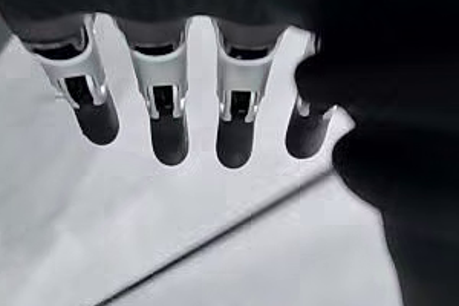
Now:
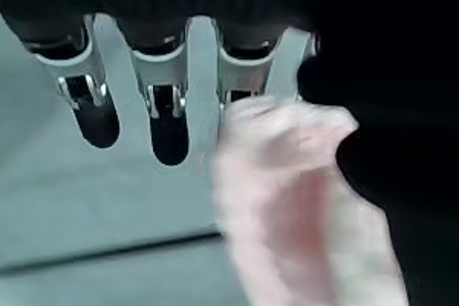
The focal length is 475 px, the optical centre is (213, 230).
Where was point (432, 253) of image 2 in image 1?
on the gripper
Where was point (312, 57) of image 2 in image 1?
on the gripper
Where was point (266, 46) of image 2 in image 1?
on the gripper
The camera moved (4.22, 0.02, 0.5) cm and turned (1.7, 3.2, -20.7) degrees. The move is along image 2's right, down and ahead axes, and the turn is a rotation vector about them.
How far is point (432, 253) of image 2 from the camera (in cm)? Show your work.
In image 1: it moves with the camera, so can't triangulate
Estimated depth ≈ 7.3 cm
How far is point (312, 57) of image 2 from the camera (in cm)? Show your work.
In image 1: it moves with the camera, so can't triangulate
Estimated depth ≈ 7.6 cm
